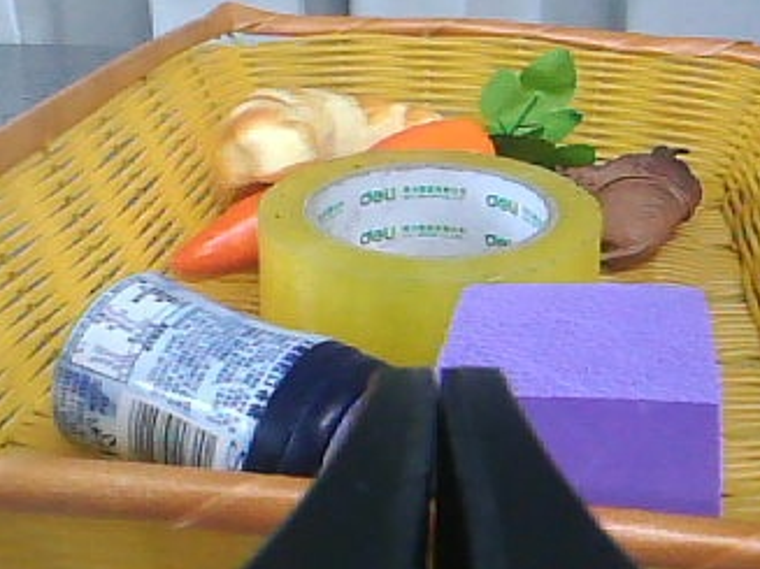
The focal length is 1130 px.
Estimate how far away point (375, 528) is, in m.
0.082
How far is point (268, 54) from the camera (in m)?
0.505
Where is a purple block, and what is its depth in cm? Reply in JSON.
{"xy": [612, 363], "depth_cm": 24.0}
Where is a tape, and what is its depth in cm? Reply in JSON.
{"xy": [384, 221], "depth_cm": 38.4}
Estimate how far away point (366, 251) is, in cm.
32.0
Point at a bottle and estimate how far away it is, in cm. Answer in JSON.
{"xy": [173, 375], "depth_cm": 27.7}
